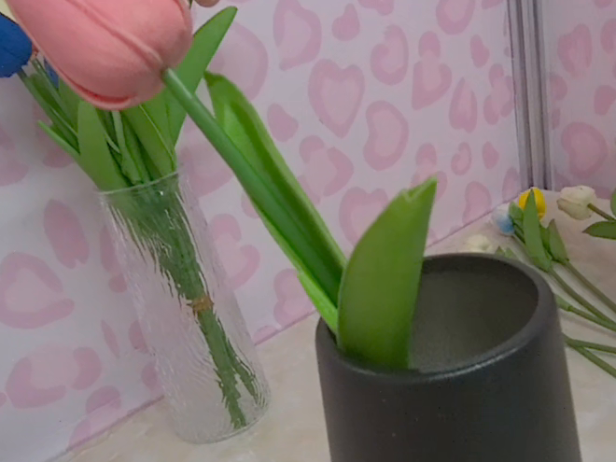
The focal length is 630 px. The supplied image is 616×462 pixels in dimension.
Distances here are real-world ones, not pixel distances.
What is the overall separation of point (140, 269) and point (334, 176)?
0.943 ft

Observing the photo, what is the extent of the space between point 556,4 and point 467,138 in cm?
19.1

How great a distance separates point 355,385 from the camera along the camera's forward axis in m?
0.16

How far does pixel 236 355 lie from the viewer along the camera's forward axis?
1.688 ft

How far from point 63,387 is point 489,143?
1.898ft

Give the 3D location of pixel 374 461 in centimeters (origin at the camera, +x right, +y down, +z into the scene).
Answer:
(1.8, 5.7, 15.8)

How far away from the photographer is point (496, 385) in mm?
145

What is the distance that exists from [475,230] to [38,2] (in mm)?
666

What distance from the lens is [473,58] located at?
80.0 cm

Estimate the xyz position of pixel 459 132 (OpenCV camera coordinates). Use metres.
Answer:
(0.197, -0.115, 0.802)

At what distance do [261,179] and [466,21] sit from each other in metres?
0.68

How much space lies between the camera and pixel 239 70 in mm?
638

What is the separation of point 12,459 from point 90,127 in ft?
0.99

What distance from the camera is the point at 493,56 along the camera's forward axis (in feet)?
2.68

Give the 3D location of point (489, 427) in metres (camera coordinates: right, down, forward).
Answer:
(0.045, 0.046, 0.147)

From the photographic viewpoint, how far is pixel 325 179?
2.308ft

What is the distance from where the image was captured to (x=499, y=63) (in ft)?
2.71

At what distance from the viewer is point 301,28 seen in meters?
0.67
